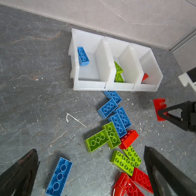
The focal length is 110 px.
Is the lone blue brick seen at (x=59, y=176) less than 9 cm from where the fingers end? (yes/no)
no

